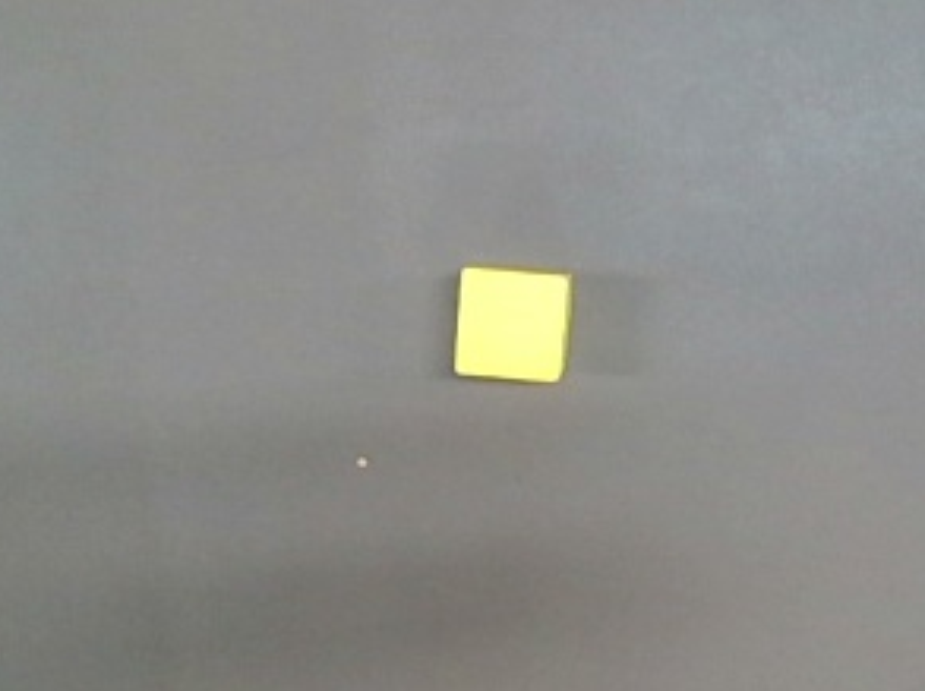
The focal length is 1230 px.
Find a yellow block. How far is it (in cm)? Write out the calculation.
Pixel: (513, 310)
Endpoints: (508, 380), (517, 270)
Apparent size = sqrt((517 - 508)^2 + (380 - 270)^2) = 110 px
Actual size ≈ 4.9 cm
Distance from the camera = focal length * actual size / apparent size = 1230 * 4.9 / 110 = 54.8 cm
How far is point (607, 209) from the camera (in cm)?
60.4
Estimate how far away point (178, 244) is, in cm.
60.7
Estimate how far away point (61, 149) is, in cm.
60.3
